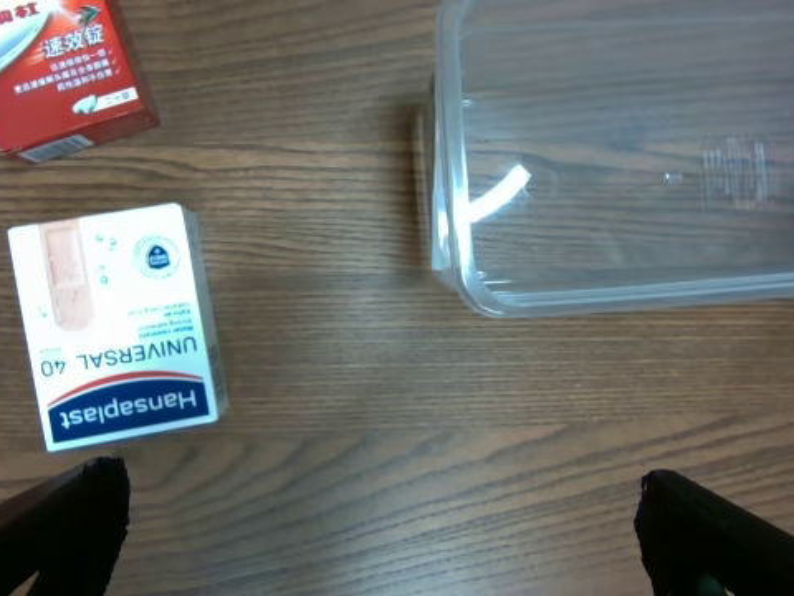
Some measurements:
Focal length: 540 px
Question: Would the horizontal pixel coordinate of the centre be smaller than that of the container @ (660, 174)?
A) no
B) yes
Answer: B)

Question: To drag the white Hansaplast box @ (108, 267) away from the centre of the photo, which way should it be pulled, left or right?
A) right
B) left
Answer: B)

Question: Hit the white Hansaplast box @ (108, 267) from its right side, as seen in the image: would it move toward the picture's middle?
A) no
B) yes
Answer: A)

